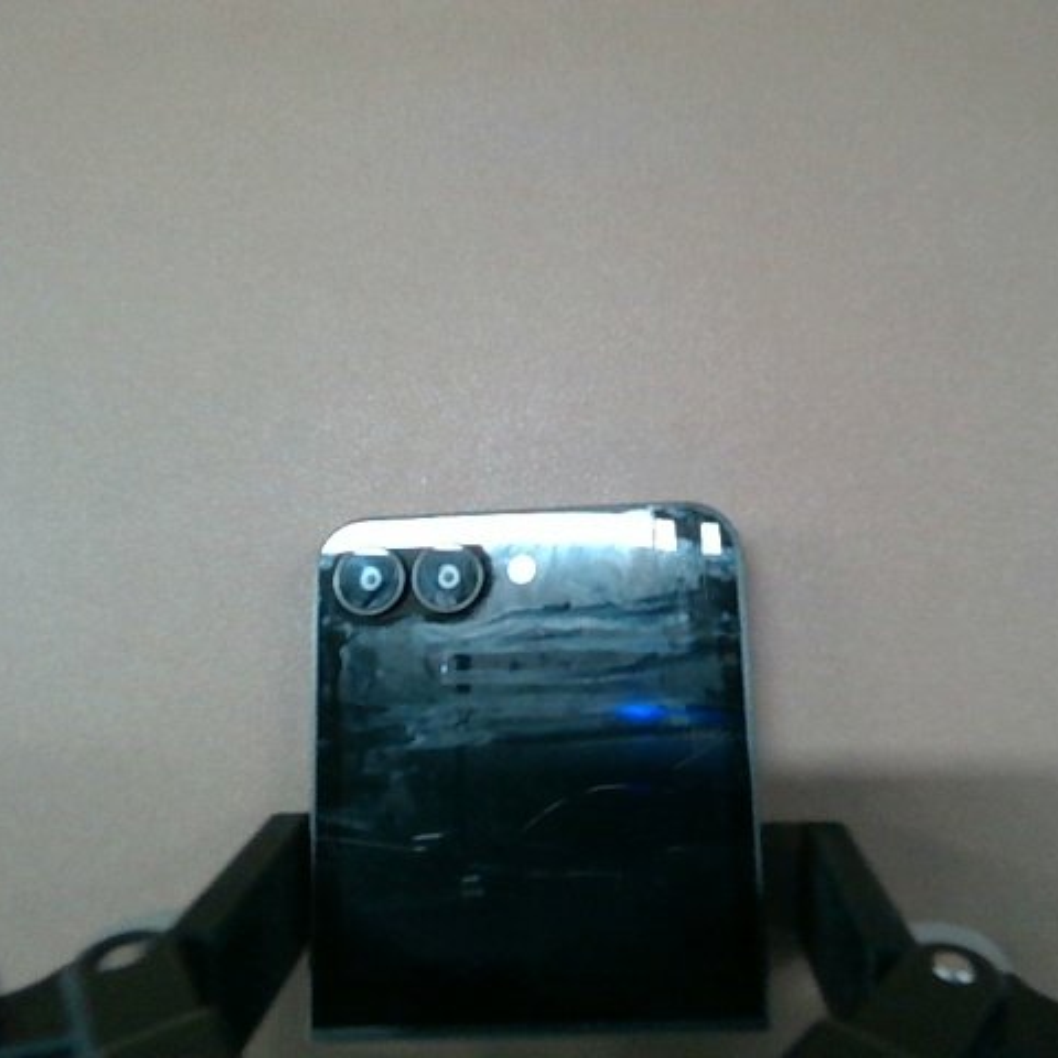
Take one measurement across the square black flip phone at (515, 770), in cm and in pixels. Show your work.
True size ≈ 7.1 cm
Opposite edges: (315, 777), (749, 763)
Apparent size = √((749 - 315)² + (777 - 763)²) = 434 px
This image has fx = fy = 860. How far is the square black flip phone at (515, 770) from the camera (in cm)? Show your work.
Distance = focal length · true size / apparent size = 860 · 7.1 / 434 = 14.1 cm
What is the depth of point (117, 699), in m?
0.16
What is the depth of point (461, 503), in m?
0.16
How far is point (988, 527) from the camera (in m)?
0.15
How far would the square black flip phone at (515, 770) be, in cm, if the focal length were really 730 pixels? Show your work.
Distance = focal length · true size / apparent size = 730 · 7.1 / 434 = 11.9 cm
